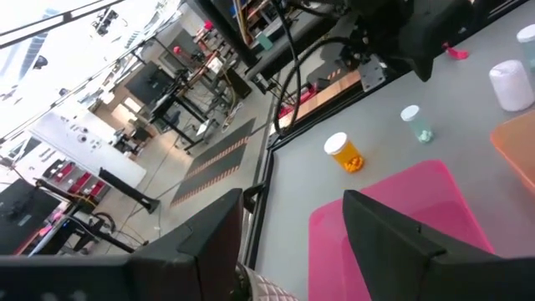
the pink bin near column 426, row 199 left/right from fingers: right 18.8 cm
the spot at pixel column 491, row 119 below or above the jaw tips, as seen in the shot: above
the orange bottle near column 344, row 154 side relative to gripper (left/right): right
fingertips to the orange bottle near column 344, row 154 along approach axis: 33.9 cm
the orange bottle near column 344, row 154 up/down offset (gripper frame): down 10.5 cm
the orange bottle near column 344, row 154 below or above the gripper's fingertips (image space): above
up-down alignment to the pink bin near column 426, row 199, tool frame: down 11.6 cm
